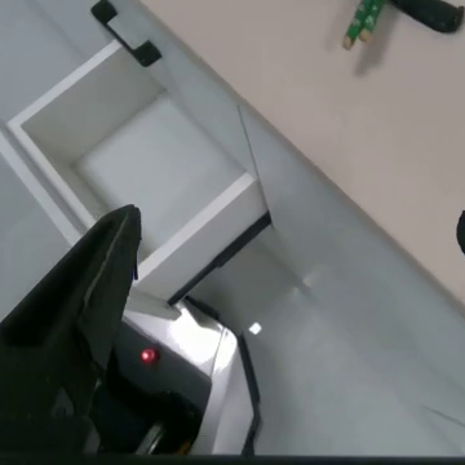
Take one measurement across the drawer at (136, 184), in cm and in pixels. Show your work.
Physical size ≈ 34.4 cm
Edges: (46, 93), (212, 260)
Apparent size = √((212 − 46)² + (260 − 93)²) = 235 px
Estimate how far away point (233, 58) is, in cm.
28.0
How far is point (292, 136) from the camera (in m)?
0.263
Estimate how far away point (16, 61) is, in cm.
128.5
